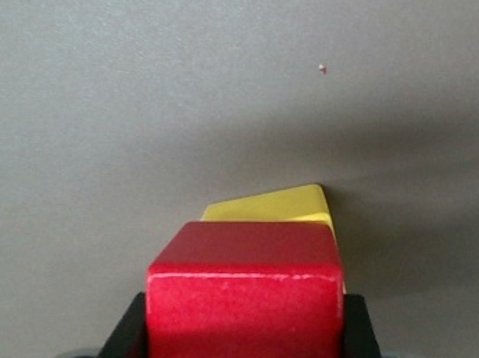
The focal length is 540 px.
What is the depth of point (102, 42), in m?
0.224
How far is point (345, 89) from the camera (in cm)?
22.7
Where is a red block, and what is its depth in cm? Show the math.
Location: (245, 294)
Opposite edges: (149, 334), (340, 334)
Apparent size = 340 - 149 = 191 px
Real size ≈ 4.8 cm
Depth = focal length · real size / apparent size = 540 · 4.8 / 191 = 13.6 cm
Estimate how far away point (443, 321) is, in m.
0.238
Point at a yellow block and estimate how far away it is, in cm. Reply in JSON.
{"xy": [303, 204], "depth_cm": 20.5}
